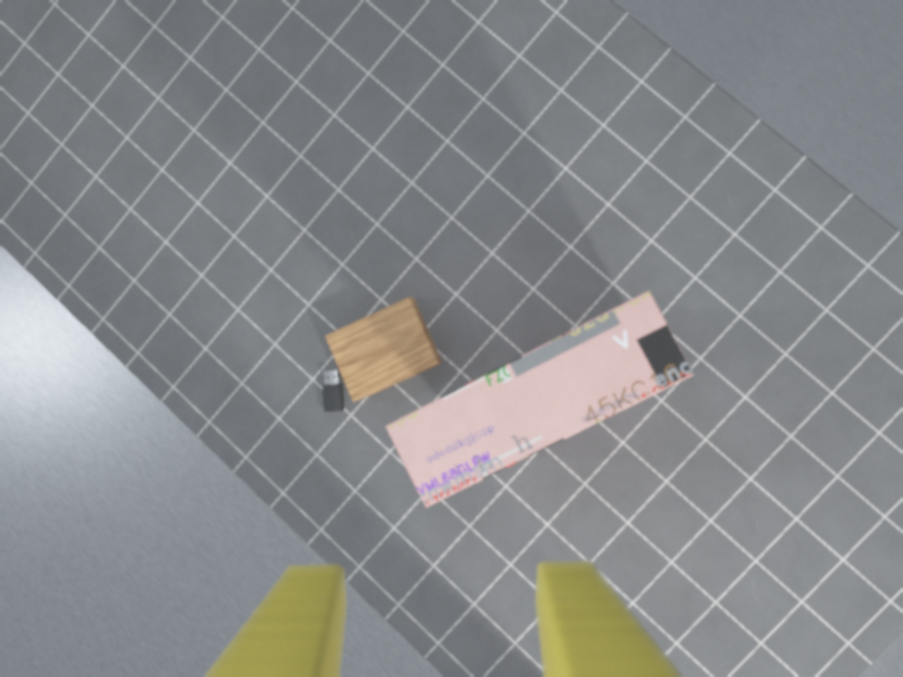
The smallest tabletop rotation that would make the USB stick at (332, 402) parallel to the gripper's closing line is 86 degrees.
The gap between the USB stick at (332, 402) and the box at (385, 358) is 0.6 cm.
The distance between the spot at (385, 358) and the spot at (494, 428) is 25.5 cm.
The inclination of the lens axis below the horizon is 81 degrees.
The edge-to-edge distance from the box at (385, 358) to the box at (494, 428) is 3.2 cm.
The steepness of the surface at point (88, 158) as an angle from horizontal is 0 degrees.
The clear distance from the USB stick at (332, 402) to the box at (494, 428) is 9.7 cm.
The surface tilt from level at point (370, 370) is 0 degrees.
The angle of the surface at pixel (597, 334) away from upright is 90 degrees.
